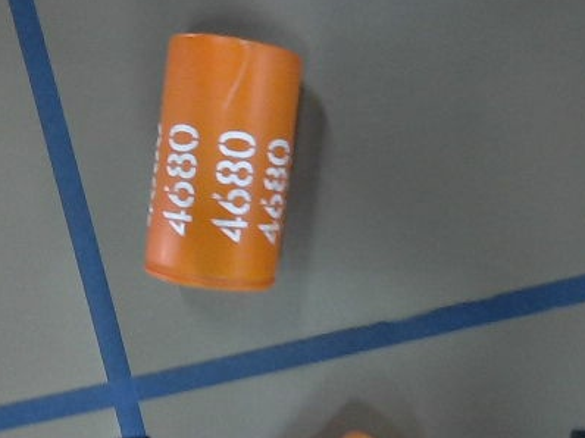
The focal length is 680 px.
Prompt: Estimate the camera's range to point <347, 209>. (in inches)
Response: ~10.2 inches.

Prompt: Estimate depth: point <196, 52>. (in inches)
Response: ~8.6 inches.

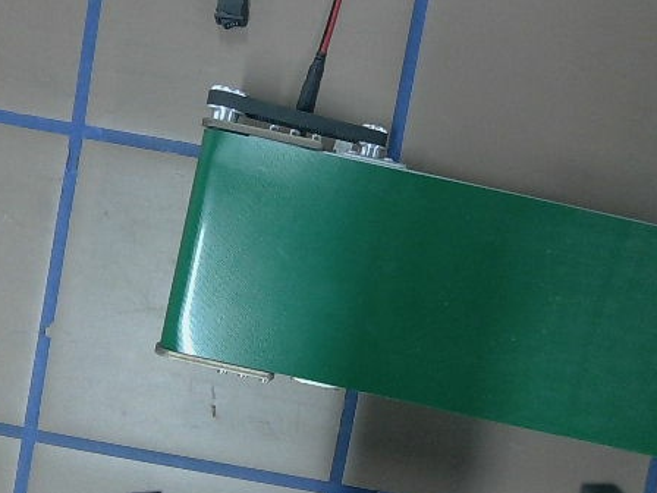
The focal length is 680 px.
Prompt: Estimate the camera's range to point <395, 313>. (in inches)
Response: ~17.5 inches.

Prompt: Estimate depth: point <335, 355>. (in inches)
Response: ~17.5 inches.

